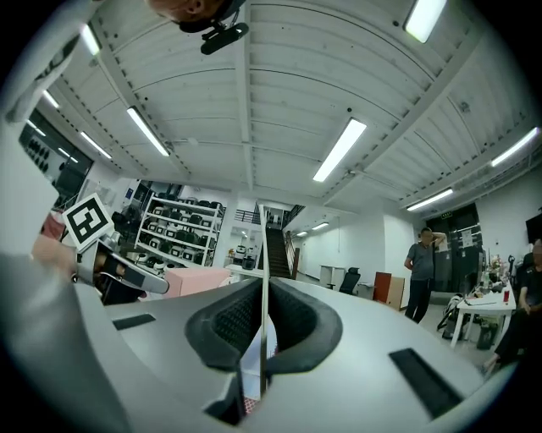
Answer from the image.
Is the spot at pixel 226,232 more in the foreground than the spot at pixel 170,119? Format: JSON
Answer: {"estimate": false}
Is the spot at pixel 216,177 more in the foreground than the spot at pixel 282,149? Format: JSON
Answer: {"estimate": false}
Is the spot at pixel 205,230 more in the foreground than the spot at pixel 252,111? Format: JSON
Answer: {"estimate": false}
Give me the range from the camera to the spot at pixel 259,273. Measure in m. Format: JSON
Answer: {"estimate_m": 2.37}
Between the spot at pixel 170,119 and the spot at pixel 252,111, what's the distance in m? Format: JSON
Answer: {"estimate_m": 1.52}
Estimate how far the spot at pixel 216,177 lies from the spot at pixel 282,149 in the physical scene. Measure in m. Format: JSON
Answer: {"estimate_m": 2.14}
